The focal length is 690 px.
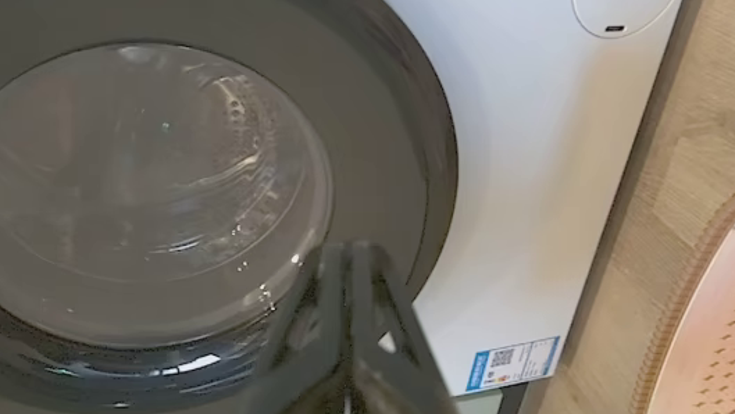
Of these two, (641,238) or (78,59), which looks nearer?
(78,59)

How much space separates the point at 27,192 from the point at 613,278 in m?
0.592

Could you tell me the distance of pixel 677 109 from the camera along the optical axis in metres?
0.643

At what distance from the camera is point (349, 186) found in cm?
57.0

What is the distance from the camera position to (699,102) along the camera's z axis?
0.616m

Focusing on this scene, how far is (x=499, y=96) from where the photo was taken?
1.904 ft

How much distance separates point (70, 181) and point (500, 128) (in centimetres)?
36.3

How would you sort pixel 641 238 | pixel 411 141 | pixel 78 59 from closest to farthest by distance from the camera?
pixel 78 59 < pixel 411 141 < pixel 641 238

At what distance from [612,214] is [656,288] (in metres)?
0.091

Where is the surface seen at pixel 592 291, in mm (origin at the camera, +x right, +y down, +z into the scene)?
(256, 95, 802)

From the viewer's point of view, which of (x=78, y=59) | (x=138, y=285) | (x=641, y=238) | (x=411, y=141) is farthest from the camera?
(x=641, y=238)

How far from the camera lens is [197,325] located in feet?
2.102

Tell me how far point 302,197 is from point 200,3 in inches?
8.25

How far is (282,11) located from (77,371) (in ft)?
1.236

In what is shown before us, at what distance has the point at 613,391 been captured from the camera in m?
0.791

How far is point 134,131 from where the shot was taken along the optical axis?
1.727ft

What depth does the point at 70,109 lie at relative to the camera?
0.497 metres

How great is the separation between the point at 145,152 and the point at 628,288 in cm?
51.3

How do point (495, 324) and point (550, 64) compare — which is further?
point (495, 324)

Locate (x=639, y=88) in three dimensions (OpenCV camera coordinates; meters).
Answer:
(0.247, -0.109, 0.625)

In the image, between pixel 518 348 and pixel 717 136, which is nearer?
pixel 717 136

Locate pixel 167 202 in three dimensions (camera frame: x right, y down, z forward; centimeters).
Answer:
(-17.1, -0.4, 57.7)

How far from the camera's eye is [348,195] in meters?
0.576
